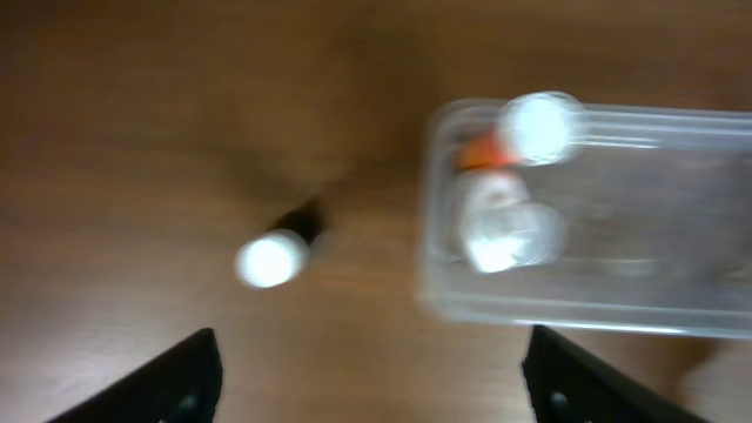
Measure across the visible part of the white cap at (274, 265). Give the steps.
Real span ≈ 2.8 cm
Edge pixels: (260, 238), (283, 281)
Span in the image = √((283 - 260)² + (281 - 238)²) = 49 px
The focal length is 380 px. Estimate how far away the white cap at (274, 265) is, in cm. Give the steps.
Distance from the camera = focal length × real span / span in the image = 380 × 2.8 / 49 = 21.7 cm
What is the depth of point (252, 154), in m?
0.320
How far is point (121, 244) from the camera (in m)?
0.330
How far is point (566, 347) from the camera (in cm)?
7.9
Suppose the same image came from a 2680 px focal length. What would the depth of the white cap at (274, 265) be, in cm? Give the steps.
Distance from the camera = focal length × real span / span in the image = 2680 × 2.8 / 49 = 153.1 cm
